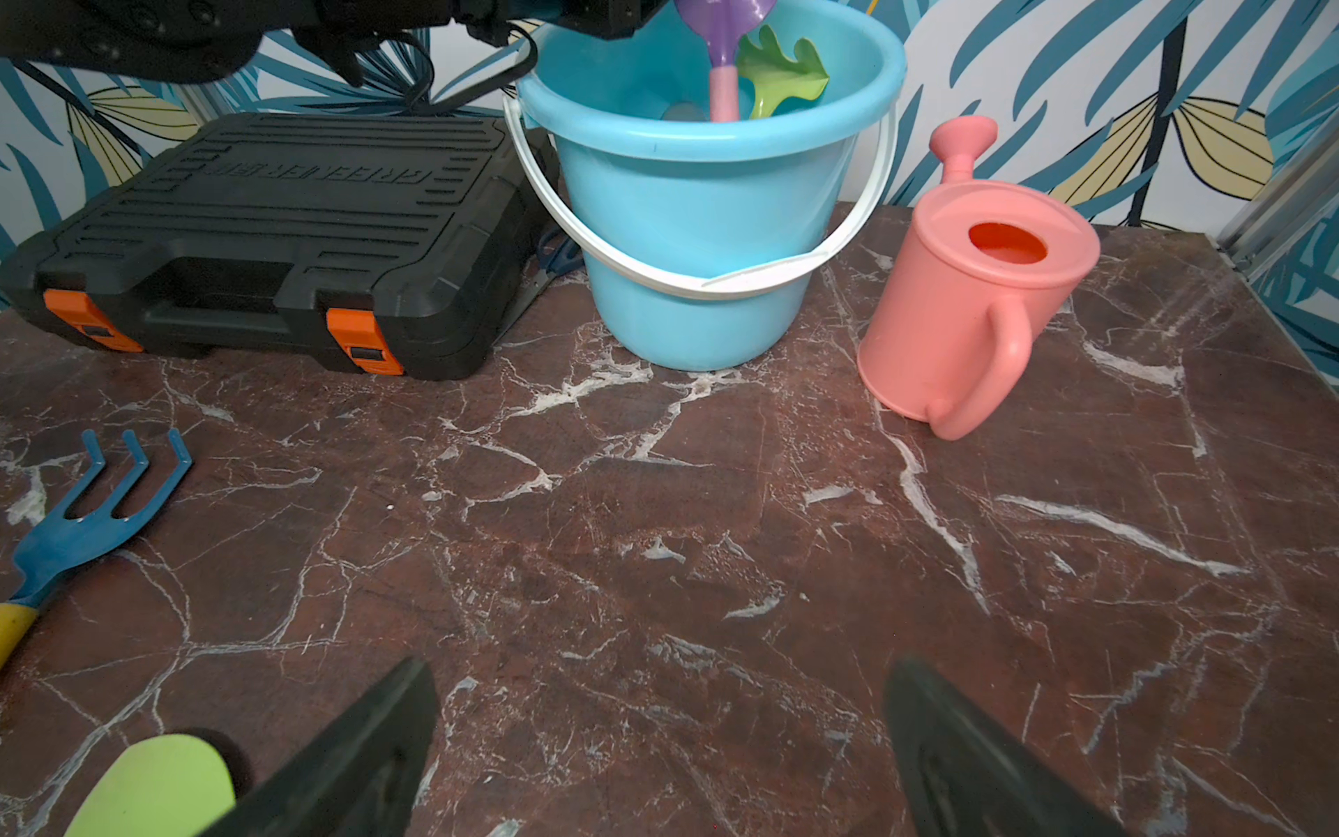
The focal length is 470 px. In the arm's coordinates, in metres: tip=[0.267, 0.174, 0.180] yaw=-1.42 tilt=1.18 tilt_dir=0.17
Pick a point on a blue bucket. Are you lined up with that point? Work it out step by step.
Blue bucket: at (711, 139)
Going straight down, the gripper lands at: (673, 775)
Error right in the picture ≈ 0.023 m
Error up in the picture ≈ 0.195 m
Picture right, in the arm's axes = (cos(yaw), sin(yaw)) = (cos(-1.42), sin(-1.42)) = (0.150, -0.989)
Picture up, in the arm's axes = (-sin(yaw), cos(yaw)) = (0.989, 0.150)
Move = error right × picture right + error up × picture up = 0.023 × (0.150, -0.989) + 0.195 × (0.989, 0.150) = (0.196, 0.007) m
Goal = tip + move = (0.267, 0.174) + (0.196, 0.007) = (0.463, 0.181) m
Distance to move = √(0.196² + 0.007²) = 0.196 m
Lined up (within 0.02 m)? 0.196 ≥ 0.02, so no
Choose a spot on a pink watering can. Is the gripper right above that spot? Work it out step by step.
Pink watering can: at (969, 291)
Going straight down, the gripper lands at: (673, 775)
Error right in the picture ≈ 0.167 m
Error up in the picture ≈ 0.194 m
Picture right, in the arm's axes = (cos(yaw), sin(yaw)) = (cos(-1.42), sin(-1.42)) = (0.150, -0.989)
Picture up, in the arm's axes = (-sin(yaw), cos(yaw)) = (0.989, 0.150)
Move = error right × picture right + error up × picture up = 0.167 × (0.150, -0.989) + 0.194 × (0.989, 0.150) = (0.217, -0.136) m
Goal = tip + move = (0.267, 0.174) + (0.217, -0.136) = (0.484, 0.038) m
Distance to move = √(0.217² + (-0.136)²) = 0.256 m
Lined up (within 0.02 m)? 0.256 ≥ 0.02, so no
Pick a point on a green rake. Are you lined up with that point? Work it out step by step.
Green rake: at (786, 72)
Going straight down, the gripper lands at: (673, 775)
Error right in the picture ≈ 0.085 m
Error up in the picture ≈ 0.352 m
Picture right, in the arm's axes = (cos(yaw), sin(yaw)) = (cos(-1.42), sin(-1.42)) = (0.150, -0.989)
Picture up, in the arm's axes = (-sin(yaw), cos(yaw)) = (0.989, 0.150)
Move = error right × picture right + error up × picture up = 0.085 × (0.150, -0.989) + 0.352 × (0.989, 0.150) = (0.361, -0.031) m
Goal = tip + move = (0.267, 0.174) + (0.361, -0.031) = (0.628, 0.143) m
Distance to move = √(0.361² + (-0.031)²) = 0.362 m
Lined up (within 0.02 m)? 0.362 ≥ 0.02, so no
